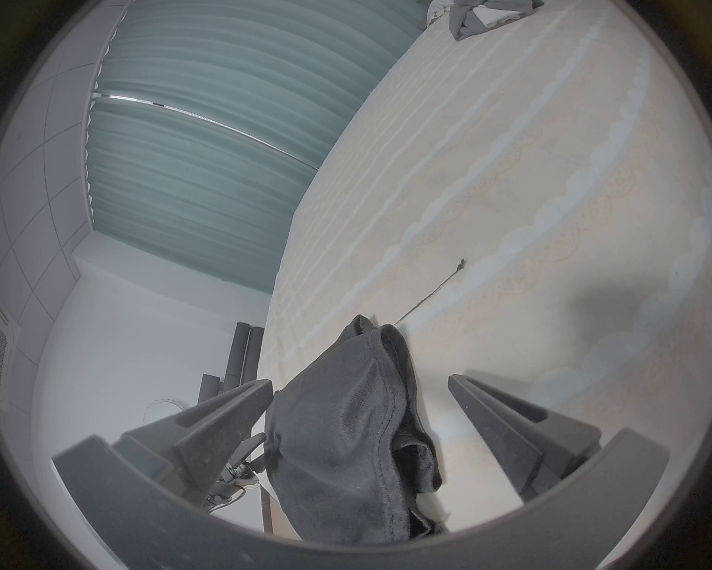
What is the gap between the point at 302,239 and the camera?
652mm

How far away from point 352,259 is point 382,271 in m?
0.07

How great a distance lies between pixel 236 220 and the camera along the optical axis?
4.985 feet

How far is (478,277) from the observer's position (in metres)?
0.11

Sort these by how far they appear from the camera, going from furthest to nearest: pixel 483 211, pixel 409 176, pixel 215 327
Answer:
pixel 215 327, pixel 409 176, pixel 483 211

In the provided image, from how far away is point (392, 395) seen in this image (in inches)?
4.57

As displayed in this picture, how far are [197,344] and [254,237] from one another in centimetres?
128.9

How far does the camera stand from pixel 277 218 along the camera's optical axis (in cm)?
158.6

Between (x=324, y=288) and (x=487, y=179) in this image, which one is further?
(x=324, y=288)

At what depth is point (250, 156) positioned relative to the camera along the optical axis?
1.15 metres

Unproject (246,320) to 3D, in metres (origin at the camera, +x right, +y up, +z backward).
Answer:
(-1.237, -0.390, -1.976)

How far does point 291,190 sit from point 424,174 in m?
1.51

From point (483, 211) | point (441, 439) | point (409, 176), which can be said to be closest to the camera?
point (441, 439)

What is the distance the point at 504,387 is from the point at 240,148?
1.73 meters

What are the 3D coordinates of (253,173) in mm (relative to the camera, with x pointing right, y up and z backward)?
(-797, 870, -1250)

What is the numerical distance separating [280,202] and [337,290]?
1.52 meters

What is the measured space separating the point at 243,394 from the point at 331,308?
0.20m

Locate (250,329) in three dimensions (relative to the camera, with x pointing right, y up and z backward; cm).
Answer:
(-118.8, -49.7, -197.2)

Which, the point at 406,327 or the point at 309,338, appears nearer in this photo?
the point at 406,327

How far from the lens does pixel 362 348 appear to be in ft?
0.48

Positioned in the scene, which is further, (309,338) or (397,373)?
(309,338)

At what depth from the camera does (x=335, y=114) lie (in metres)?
1.03

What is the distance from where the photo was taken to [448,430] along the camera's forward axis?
89 mm
